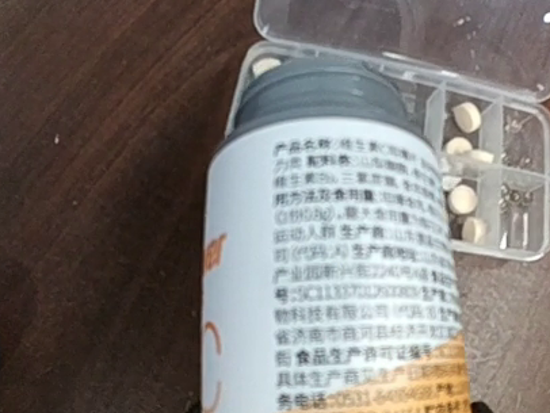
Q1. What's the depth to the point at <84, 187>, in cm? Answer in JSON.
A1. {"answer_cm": 16.9}

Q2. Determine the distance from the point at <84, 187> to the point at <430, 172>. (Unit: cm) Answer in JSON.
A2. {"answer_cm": 13.4}

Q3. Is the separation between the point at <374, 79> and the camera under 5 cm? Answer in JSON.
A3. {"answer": false}

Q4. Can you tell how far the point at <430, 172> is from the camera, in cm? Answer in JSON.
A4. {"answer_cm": 8.5}

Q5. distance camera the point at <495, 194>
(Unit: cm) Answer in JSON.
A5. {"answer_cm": 16.6}

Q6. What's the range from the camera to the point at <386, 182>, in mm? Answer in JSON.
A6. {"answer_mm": 77}

